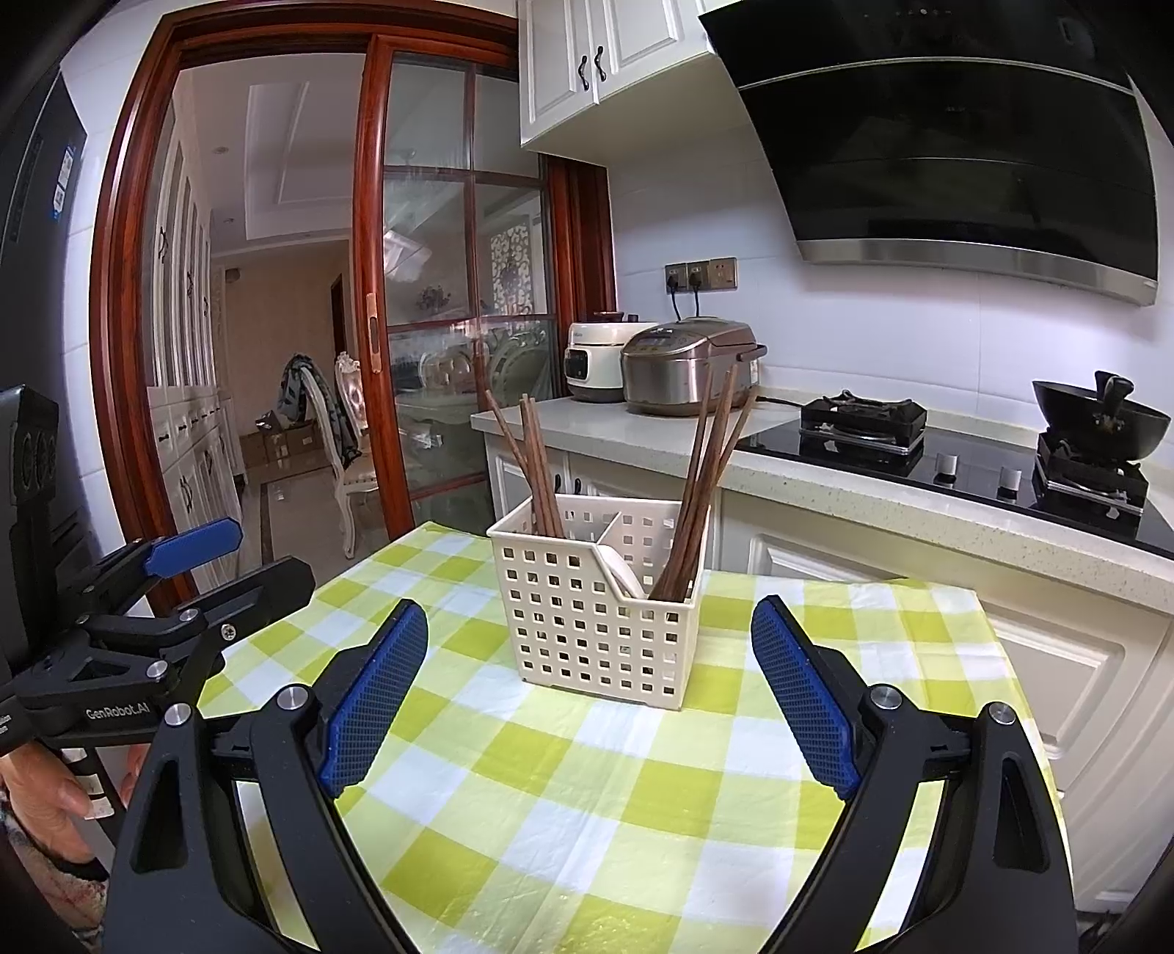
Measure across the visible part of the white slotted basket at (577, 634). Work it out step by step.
Physical span ≈ 15.9 cm
Edges: (586, 691), (598, 497)
Span in pixels = √((598 − 586)² + (691 − 497)²) = 194 px
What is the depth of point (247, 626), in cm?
10.6
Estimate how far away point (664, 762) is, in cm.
27.3
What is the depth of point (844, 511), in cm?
49.7
